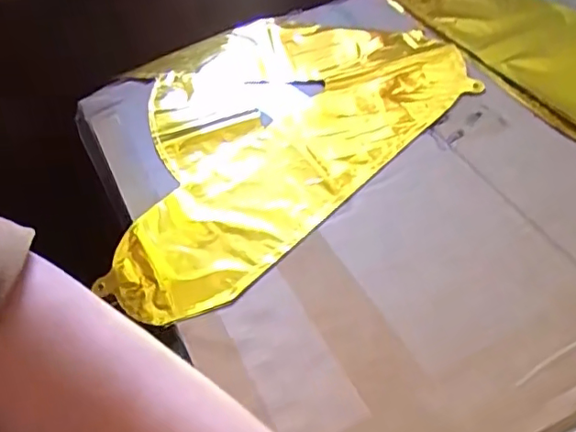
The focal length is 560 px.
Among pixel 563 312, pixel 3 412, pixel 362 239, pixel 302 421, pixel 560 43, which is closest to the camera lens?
pixel 3 412

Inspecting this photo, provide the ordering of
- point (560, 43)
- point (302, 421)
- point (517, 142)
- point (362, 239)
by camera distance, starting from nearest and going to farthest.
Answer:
point (302, 421) < point (362, 239) < point (517, 142) < point (560, 43)

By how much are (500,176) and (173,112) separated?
28.9 cm

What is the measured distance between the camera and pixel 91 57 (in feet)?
1.879

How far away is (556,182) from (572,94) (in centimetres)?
10.8

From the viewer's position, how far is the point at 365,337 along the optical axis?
0.349 m

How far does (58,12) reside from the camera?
18.43 inches

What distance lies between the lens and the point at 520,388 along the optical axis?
0.318 m

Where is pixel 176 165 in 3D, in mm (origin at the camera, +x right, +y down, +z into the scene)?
(-91, -41, 455)

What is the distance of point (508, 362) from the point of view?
32.9 cm

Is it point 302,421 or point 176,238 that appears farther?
point 176,238

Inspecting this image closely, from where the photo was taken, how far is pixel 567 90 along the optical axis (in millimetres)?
496

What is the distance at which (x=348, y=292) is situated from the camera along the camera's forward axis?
37.2 cm

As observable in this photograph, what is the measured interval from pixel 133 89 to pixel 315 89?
0.186 metres

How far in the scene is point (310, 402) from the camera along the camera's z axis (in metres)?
0.322

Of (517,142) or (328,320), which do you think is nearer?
(328,320)

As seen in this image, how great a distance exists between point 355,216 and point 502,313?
120 millimetres

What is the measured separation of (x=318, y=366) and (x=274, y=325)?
0.040 metres

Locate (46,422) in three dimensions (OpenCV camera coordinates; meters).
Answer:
(-0.104, 0.089, 0.236)

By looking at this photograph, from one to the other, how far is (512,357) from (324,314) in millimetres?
115

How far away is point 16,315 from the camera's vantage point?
9.04 inches

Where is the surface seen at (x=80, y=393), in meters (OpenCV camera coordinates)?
(-0.088, 0.075, 0.233)

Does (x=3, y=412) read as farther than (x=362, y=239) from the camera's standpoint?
No
